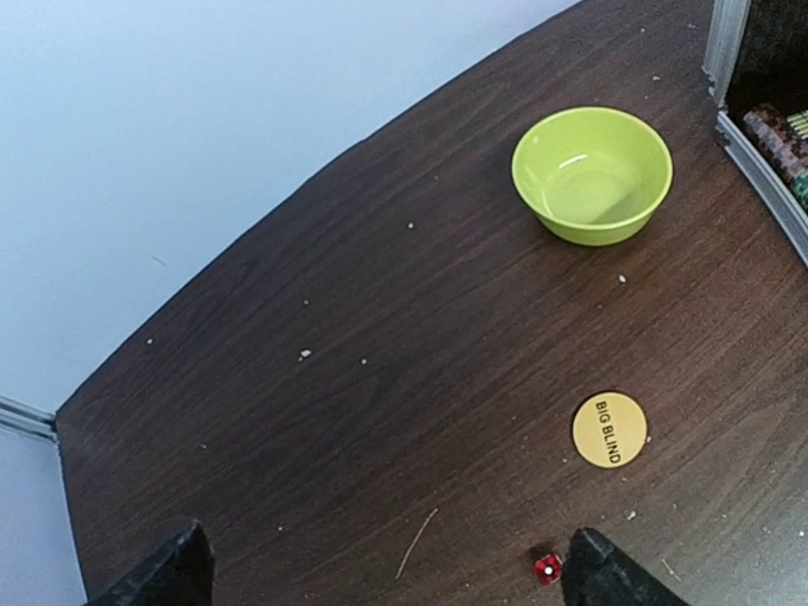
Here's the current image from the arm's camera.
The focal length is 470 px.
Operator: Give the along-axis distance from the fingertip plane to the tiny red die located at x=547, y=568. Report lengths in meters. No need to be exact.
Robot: 0.09 meters.
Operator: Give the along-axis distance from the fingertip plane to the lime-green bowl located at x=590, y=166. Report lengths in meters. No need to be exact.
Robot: 0.29 meters.
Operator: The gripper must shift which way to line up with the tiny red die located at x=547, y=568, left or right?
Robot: Right.
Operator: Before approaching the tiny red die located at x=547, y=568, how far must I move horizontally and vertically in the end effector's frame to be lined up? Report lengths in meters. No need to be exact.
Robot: Right: 0.10 meters and down: 0.14 meters.
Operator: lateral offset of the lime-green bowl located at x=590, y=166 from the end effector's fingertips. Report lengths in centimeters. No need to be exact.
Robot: Right: 16 centimeters.
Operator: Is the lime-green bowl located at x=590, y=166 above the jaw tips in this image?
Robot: Yes.
